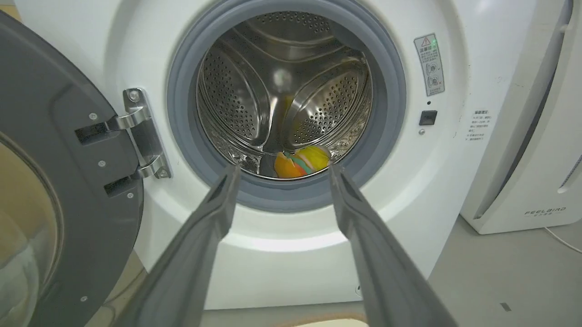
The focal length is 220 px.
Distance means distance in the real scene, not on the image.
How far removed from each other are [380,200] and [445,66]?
23.0 centimetres

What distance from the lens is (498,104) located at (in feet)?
0.97

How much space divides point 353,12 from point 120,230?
41.3 cm

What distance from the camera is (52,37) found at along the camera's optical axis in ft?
0.79

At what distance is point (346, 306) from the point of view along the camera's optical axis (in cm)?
53.5

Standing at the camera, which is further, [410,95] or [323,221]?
[323,221]

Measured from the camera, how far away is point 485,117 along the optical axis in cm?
30.5

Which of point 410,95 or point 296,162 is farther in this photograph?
point 296,162

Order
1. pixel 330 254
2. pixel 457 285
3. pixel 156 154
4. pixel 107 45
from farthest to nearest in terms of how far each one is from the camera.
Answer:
pixel 457 285 → pixel 330 254 → pixel 156 154 → pixel 107 45

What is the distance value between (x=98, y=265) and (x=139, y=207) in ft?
0.30

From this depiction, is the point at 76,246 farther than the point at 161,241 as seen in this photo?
No

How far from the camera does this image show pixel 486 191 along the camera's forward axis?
0.65 meters

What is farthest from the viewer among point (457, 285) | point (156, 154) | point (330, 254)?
point (457, 285)

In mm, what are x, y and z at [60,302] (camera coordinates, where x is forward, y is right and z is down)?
(264, -292, 185)

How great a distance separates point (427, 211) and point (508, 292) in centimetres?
44.4

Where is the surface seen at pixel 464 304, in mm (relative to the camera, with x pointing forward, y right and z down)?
(527, 438, 364)

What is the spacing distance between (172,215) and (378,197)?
0.36 metres

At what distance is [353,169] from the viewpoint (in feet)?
1.26

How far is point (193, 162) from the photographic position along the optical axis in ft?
1.15

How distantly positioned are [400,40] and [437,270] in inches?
25.18

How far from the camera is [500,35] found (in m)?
0.26

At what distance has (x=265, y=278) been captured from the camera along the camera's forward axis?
0.47 m

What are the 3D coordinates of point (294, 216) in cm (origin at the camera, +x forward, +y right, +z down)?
(41.1, 1.1, 10.9)
